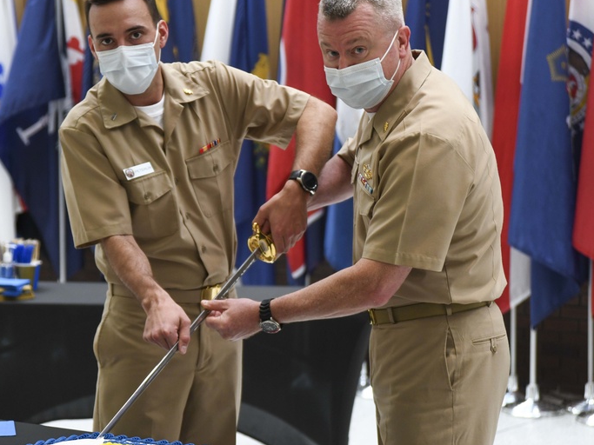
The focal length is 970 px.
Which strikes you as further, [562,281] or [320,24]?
[562,281]

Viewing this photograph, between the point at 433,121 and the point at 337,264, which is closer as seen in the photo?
the point at 433,121

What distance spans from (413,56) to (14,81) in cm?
424

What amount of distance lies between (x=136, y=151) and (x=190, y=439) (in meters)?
0.77

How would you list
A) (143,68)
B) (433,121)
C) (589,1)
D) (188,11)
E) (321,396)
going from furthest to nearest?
(188,11), (589,1), (321,396), (143,68), (433,121)

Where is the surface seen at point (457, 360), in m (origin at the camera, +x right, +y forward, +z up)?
(0.34, 2.03, -0.29)

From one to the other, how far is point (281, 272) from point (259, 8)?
5.51 feet

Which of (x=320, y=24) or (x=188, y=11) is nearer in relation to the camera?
(x=320, y=24)

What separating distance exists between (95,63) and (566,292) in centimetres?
303

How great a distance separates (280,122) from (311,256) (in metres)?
3.01

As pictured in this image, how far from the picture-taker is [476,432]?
206 cm

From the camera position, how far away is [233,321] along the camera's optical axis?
2028 millimetres

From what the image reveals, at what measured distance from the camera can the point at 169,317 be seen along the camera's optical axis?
2174 millimetres

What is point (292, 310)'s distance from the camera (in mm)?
2005

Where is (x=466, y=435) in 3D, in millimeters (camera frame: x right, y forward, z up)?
(359, 2042, -450)

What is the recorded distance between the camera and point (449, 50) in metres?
5.11

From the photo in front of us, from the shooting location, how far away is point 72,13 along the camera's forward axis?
607 cm

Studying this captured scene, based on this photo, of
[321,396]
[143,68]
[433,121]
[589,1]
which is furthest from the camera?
[589,1]

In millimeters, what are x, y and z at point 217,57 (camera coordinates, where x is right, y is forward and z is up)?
(-467, 5742, 971)

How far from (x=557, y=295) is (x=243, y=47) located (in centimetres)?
230

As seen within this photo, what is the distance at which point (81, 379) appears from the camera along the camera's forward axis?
3.67m

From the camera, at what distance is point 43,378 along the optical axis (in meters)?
3.67

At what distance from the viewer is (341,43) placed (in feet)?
6.67
